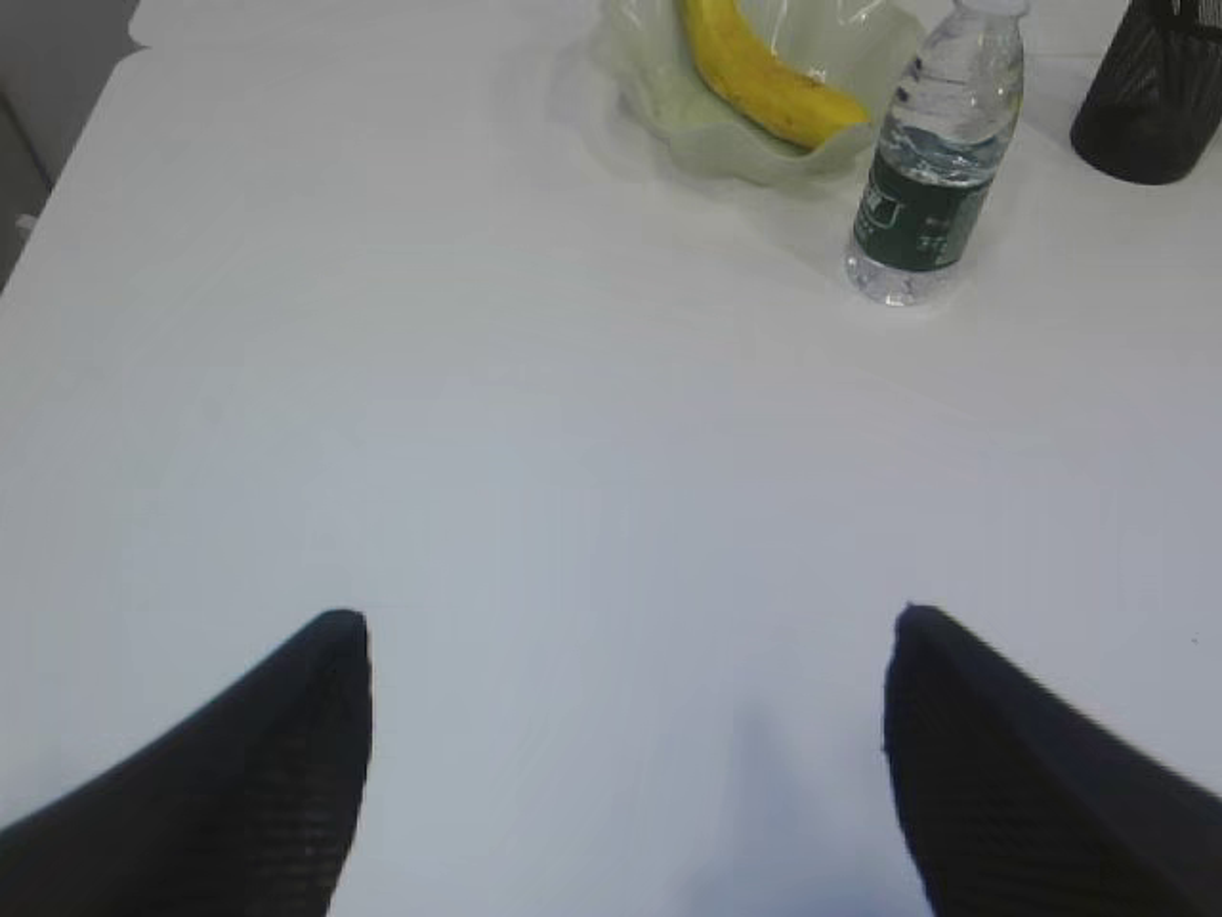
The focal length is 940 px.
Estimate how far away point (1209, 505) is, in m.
0.438
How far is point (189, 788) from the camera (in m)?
0.079
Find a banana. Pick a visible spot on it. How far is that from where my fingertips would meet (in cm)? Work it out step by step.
Where the fingertips would meet: at (628, 674), depth ≈ 12.0 cm
Banana: at (799, 109), depth ≈ 57.2 cm
Ahead = object depth − fingertip depth = 57.2 − 12.0 = 45.2 cm
Right of the fingertips ≈ 11.1 cm
Down from the fingertips ≈ -22.4 cm
Distance = √(ahead² + right² + down²) = √(45.2² + 11.1² + (-22.4)²) = 51.7 cm
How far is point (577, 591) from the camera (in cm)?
40.3
